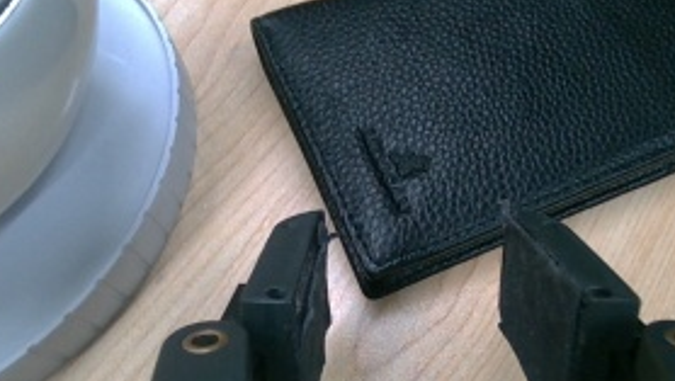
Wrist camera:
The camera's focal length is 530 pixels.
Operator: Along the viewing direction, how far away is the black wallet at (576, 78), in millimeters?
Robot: 151
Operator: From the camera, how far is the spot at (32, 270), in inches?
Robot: 5.2
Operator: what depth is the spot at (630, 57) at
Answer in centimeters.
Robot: 15.4
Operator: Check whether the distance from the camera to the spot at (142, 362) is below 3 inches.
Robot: no
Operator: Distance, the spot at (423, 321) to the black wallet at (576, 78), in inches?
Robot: 3.3
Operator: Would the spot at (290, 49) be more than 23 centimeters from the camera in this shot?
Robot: no
